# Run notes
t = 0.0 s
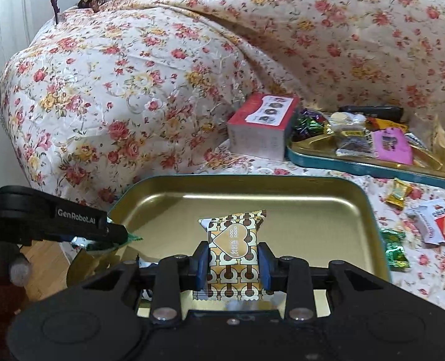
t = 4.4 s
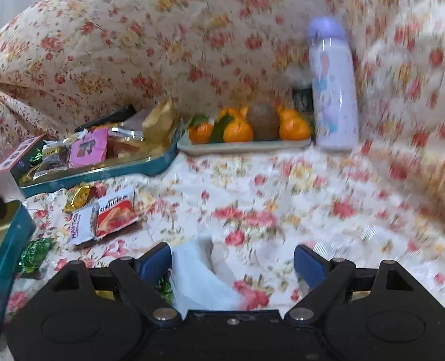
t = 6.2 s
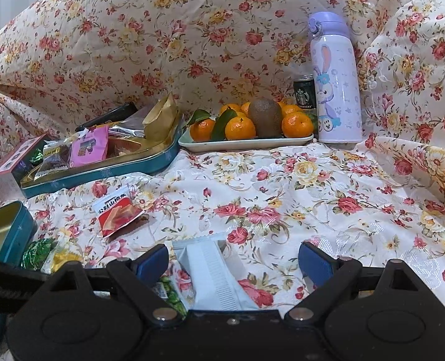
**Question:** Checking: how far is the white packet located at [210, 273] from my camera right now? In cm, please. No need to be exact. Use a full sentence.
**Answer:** The distance between the camera and the white packet located at [210, 273] comes out to 12 cm.

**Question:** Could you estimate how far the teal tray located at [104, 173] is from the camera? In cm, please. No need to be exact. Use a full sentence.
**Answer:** The distance between the camera and the teal tray located at [104, 173] comes out to 28 cm.

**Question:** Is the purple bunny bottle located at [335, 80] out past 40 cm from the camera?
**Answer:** no

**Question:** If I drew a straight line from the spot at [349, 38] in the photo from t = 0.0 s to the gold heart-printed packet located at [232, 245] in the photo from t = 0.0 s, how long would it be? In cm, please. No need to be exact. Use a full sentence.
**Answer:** A straight line from the spot at [349, 38] in the photo from t = 0.0 s to the gold heart-printed packet located at [232, 245] in the photo from t = 0.0 s would be 41 cm long.

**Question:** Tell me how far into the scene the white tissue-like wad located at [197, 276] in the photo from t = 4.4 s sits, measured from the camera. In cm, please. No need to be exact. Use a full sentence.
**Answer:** The white tissue-like wad located at [197, 276] in the photo from t = 4.4 s sits 11 cm from the camera.

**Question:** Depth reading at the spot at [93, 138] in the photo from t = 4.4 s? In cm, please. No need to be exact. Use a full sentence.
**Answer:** The distance from the camera to the spot at [93, 138] in the photo from t = 4.4 s is 31 cm.

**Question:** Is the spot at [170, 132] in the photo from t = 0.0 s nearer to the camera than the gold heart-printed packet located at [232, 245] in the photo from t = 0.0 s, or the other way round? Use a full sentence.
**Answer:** Out of the gold heart-printed packet located at [232, 245] in the photo from t = 0.0 s and the spot at [170, 132] in the photo from t = 0.0 s, closest to the camera is the gold heart-printed packet located at [232, 245] in the photo from t = 0.0 s.

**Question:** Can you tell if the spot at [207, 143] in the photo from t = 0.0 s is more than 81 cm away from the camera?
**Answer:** no

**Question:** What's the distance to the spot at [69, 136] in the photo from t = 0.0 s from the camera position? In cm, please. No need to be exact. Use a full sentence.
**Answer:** The spot at [69, 136] in the photo from t = 0.0 s is at a depth of 24 cm.

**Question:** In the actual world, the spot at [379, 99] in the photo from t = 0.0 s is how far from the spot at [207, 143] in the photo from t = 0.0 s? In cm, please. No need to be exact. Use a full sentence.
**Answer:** The segment joining the spot at [379, 99] in the photo from t = 0.0 s and the spot at [207, 143] in the photo from t = 0.0 s has a length of 37 cm.

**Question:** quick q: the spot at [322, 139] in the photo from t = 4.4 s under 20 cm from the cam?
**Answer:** no

